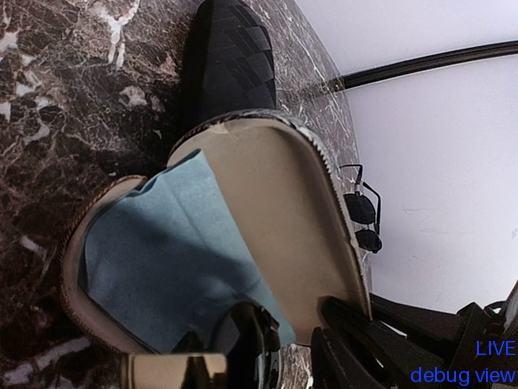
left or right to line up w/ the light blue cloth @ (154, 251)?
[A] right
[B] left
B
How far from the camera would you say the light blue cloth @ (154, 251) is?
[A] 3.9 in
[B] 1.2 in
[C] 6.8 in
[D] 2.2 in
A
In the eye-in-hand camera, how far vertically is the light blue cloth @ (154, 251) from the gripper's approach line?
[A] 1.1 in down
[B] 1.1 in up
B
